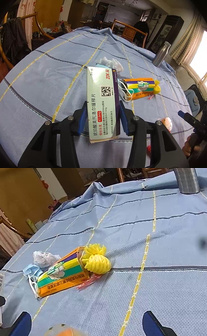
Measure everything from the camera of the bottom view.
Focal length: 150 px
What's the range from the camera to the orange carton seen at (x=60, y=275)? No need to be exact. I'd say 241 mm.
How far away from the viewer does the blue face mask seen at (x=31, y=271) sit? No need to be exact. The blue face mask seen at (x=31, y=271) sits about 295 mm away.
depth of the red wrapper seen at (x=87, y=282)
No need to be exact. It's 230 mm away.
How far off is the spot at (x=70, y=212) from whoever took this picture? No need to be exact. About 680 mm from the camera.
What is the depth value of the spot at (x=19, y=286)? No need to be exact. Close to 322 mm.
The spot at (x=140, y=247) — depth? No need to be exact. Approximately 255 mm.
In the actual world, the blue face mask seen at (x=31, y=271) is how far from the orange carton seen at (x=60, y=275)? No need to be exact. It comes to 100 mm.
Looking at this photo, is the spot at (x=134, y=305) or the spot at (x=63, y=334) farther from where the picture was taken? The spot at (x=134, y=305) is the more distant one.
